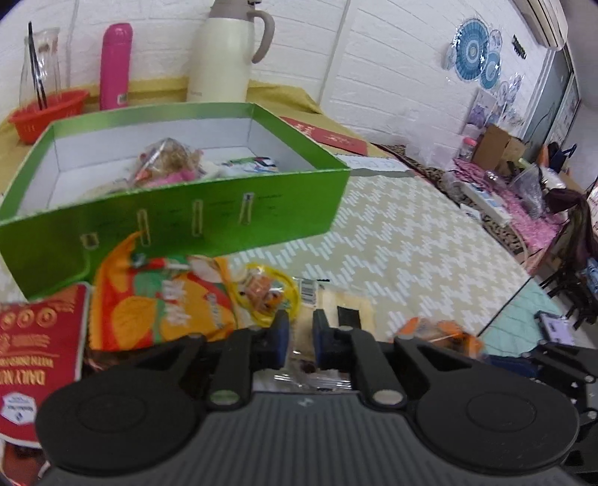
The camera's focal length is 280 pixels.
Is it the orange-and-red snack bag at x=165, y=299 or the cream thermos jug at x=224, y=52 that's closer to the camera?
orange-and-red snack bag
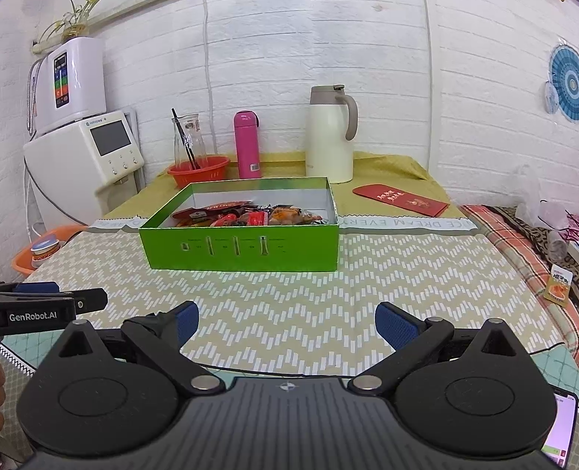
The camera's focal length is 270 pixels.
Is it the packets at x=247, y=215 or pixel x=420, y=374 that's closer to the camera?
pixel x=420, y=374
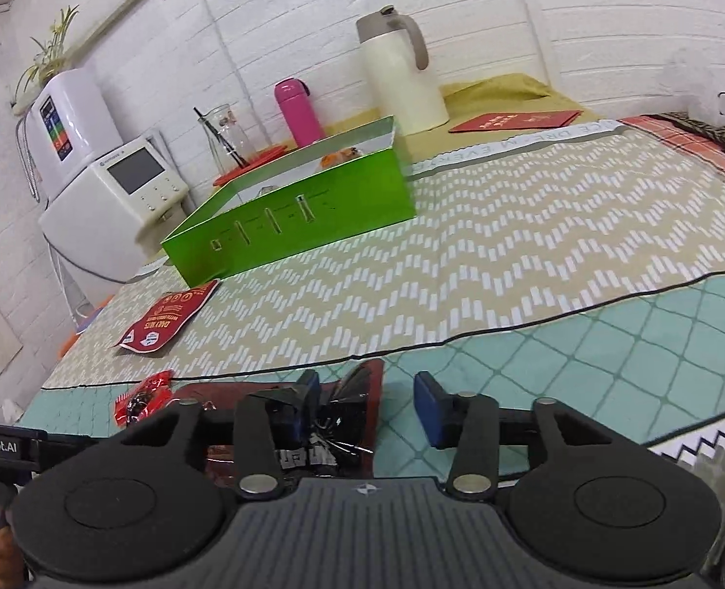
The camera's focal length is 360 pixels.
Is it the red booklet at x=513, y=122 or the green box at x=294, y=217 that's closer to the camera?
green box
